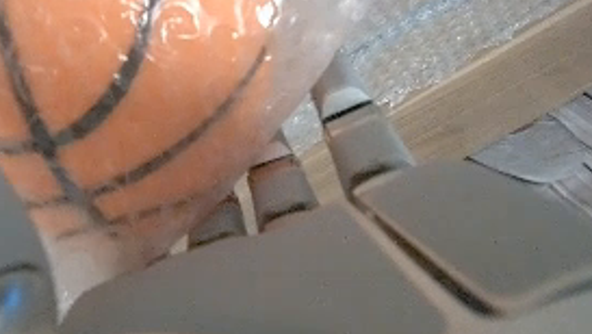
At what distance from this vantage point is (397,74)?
358 millimetres

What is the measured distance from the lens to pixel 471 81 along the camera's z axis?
1.385 ft

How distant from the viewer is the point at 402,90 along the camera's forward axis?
379mm

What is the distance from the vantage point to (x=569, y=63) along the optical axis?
0.482 m

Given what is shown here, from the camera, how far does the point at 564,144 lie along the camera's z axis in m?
0.545

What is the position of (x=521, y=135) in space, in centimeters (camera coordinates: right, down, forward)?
(20.6, -3.2, 55.8)

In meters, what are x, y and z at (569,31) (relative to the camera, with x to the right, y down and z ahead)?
(0.192, -0.096, 0.430)

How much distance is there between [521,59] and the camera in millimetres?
431

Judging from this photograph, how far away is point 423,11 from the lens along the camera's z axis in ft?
1.036

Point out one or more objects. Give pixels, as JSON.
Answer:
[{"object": "orange basketball", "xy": [96, 20]}]

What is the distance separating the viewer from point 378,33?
309 millimetres
